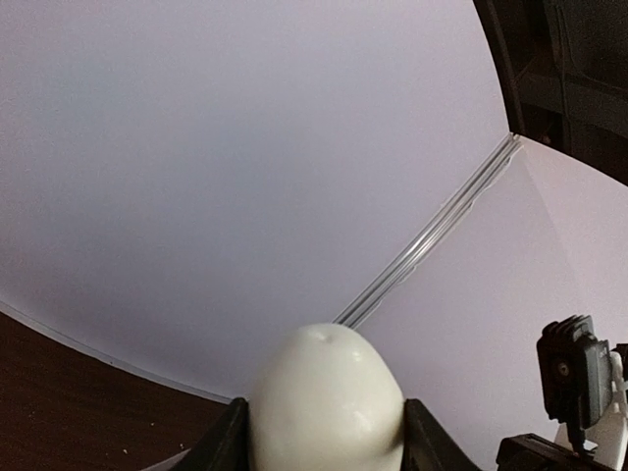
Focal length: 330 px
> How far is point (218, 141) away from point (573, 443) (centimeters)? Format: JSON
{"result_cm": 48.0}
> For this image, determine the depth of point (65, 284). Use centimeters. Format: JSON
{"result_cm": 38.5}
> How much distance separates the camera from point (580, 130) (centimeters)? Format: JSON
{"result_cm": 199.5}
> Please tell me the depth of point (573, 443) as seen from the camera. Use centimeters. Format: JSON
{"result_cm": 11.7}
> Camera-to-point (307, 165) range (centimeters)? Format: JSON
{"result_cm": 51.3}
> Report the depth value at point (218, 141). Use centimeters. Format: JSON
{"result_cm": 42.3}
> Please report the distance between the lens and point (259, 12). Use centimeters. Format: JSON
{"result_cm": 36.0}
